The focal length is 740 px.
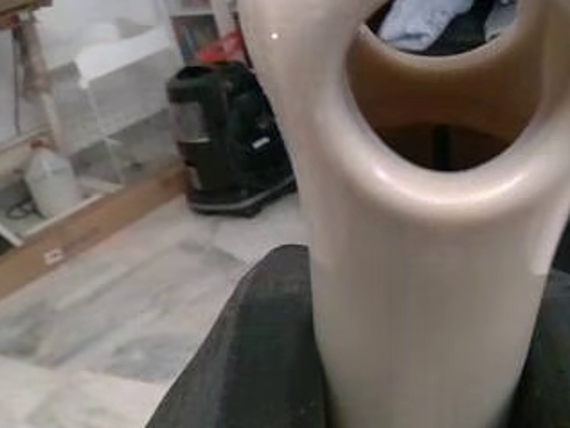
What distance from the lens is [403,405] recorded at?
66 millimetres

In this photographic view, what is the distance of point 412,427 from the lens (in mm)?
67

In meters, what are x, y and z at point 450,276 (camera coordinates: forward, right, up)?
(0.057, 0.013, -0.005)

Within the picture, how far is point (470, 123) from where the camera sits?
0.065m

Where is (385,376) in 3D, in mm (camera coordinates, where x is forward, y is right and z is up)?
(64, 9, -14)

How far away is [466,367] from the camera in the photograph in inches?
2.46

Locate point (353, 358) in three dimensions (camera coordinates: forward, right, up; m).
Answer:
(0.065, 0.006, -0.013)

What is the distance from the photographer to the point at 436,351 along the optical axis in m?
0.061

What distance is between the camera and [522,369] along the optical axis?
0.231 feet

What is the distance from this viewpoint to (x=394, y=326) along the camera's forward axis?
0.060 meters

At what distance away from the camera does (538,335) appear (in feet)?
0.247

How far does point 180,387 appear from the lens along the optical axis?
0.091 meters
